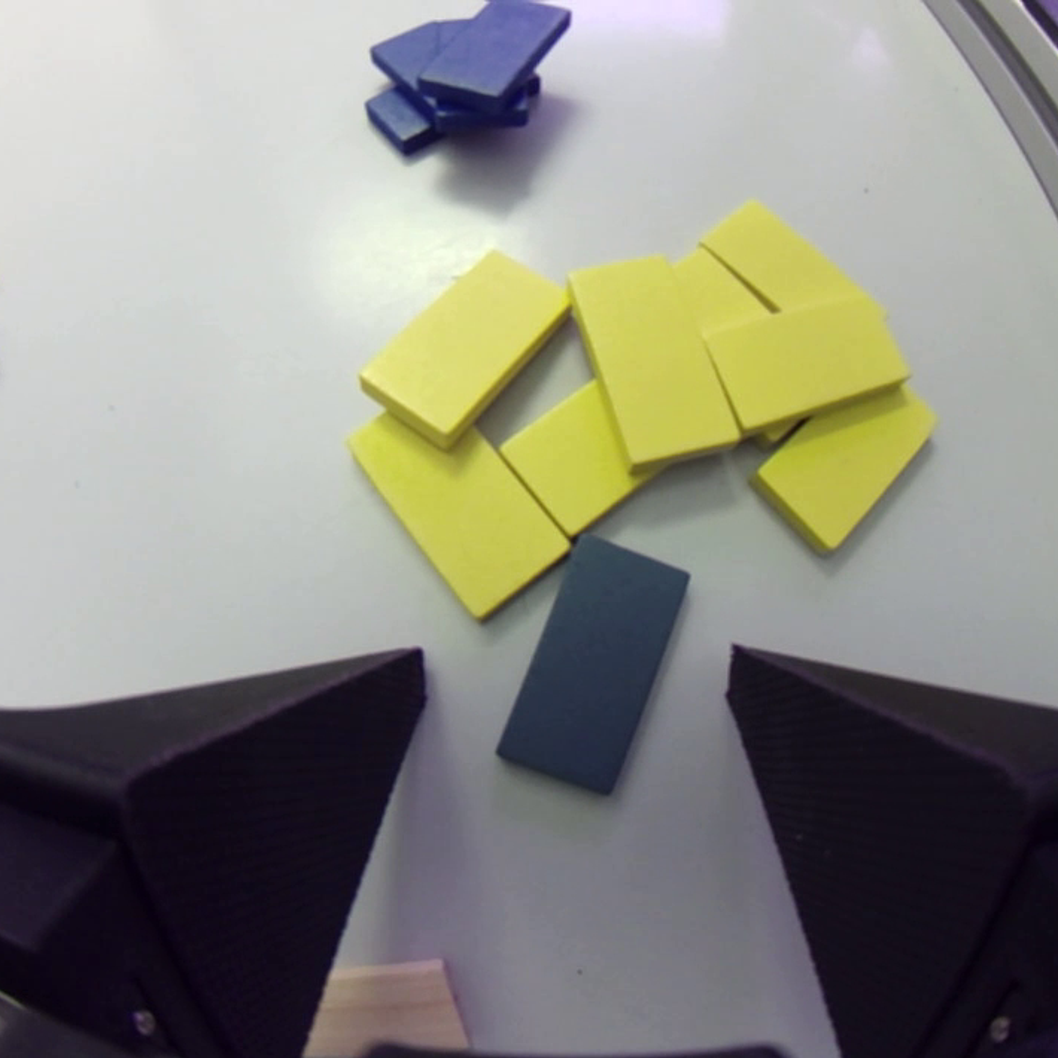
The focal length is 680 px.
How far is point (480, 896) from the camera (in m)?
0.104
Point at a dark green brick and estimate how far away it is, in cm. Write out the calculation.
Position in the image: (595, 663)
Opposite edges: (553, 778), (636, 553)
Size in the image = √((636 - 553)² + (778 - 553)²) = 240 px
Real size ≈ 4.2 cm
Distance from the camera = focal length × real size / size in the image = 680 × 4.2 / 240 = 11.9 cm
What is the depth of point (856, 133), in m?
0.164
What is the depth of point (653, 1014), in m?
0.098
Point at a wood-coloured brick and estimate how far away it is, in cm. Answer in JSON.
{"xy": [388, 1011], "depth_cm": 9.2}
